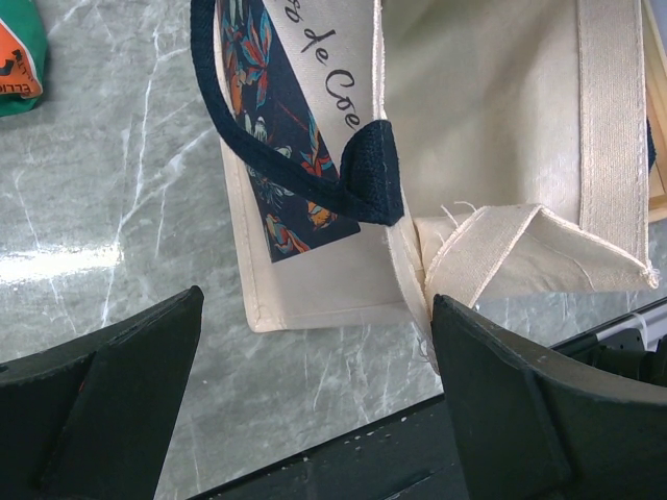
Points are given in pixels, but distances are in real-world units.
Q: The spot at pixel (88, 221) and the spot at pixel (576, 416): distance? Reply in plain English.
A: Around 33.7 cm.
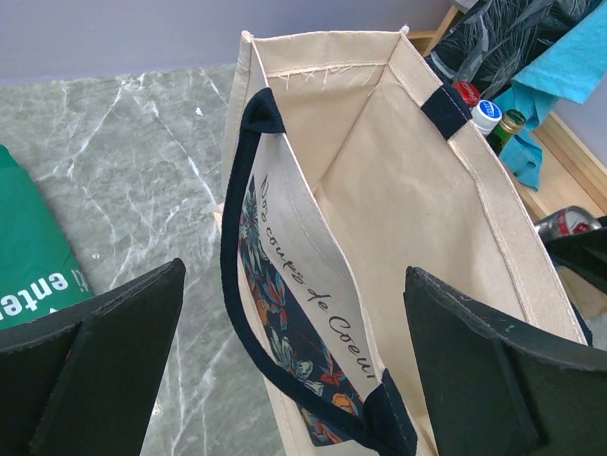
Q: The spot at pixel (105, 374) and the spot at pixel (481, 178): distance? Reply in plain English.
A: Around 27.7 cm.
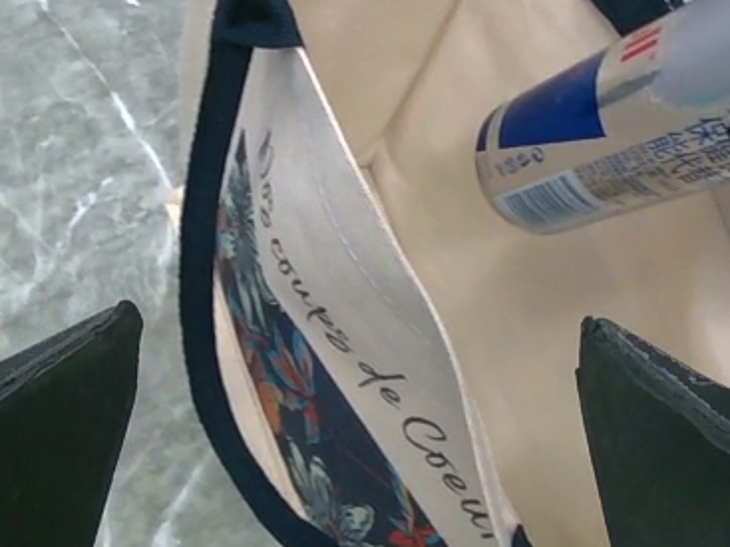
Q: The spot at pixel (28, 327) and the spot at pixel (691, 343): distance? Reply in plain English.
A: Around 33.6 cm.
